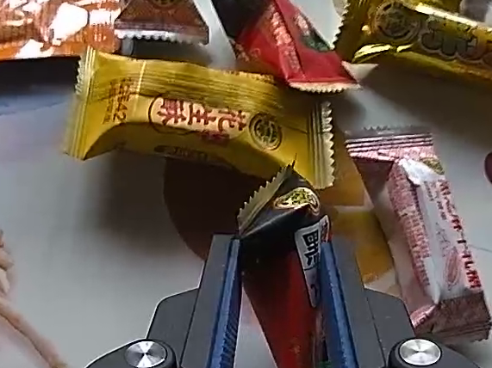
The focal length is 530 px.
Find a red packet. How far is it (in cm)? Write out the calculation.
Pixel: (270, 35)
Endpoints: (243, 65), (303, 14)
Size in the image = sqrt((303 - 243)**2 + (65 - 14)**2) = 79 px
Physical size ~ 2.7 cm
Distance = focal length * physical size / size in the image = 530 * 2.7 / 79 = 18.1 cm
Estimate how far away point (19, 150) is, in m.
0.154
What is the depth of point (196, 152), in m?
0.154
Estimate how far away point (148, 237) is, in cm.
14.9
